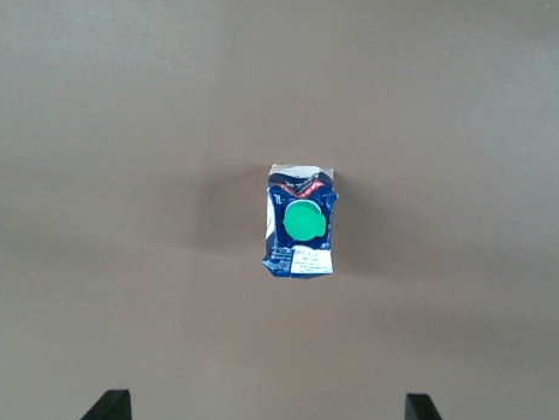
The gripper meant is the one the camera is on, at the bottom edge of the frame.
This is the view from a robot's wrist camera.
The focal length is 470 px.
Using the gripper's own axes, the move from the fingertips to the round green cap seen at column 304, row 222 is 1.4 centimetres right, 4.5 centimetres up and 22.8 centimetres forward.
